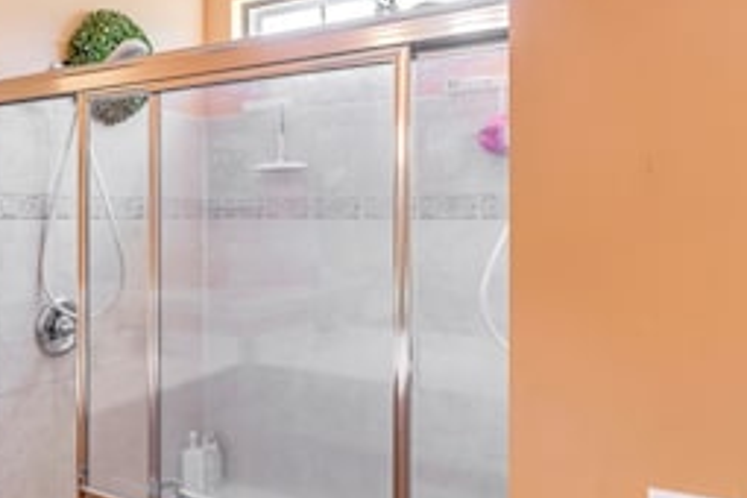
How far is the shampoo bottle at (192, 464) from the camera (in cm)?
182.9
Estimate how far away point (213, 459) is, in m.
1.882
